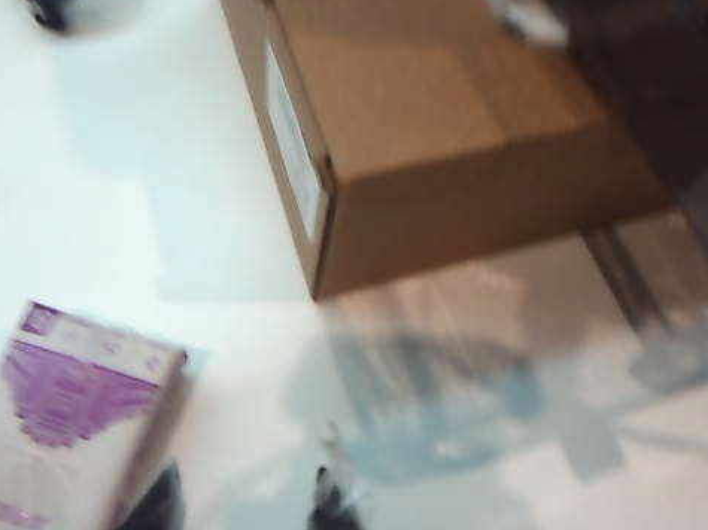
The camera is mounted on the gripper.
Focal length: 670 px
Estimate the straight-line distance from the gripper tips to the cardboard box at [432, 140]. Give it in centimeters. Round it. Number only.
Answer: 11
